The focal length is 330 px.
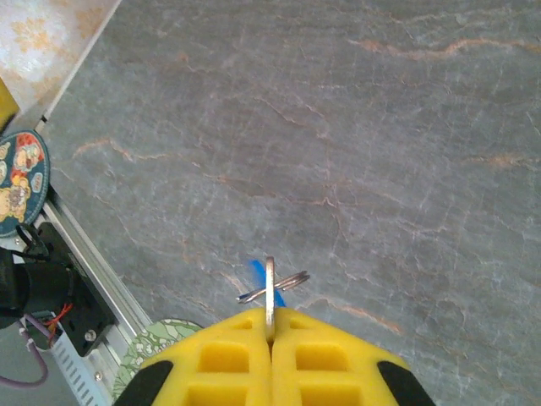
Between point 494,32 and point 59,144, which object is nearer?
point 494,32

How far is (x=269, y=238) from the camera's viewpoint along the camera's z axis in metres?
0.346

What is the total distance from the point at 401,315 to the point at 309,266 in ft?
0.303

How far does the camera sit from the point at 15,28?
497 millimetres

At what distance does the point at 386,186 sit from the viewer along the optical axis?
0.307 metres

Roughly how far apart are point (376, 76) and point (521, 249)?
0.198 metres

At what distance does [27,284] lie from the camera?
374mm

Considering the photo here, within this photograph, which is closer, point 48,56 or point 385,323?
point 385,323

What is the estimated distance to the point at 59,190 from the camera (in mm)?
490

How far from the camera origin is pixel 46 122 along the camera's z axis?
527 mm

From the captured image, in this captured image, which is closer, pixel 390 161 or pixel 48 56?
pixel 390 161

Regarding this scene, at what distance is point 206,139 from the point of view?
395mm

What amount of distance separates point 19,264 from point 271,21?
0.406 metres

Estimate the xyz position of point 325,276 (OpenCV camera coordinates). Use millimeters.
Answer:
(49, 73, 318)

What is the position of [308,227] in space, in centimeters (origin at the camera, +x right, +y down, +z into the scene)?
(3.4, 2.7, 33.1)

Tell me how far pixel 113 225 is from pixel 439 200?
38.9 cm

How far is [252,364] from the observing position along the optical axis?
6.4 centimetres

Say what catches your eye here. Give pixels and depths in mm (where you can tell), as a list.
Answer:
- keyring [270,286]
- table [380,127]: 316 mm
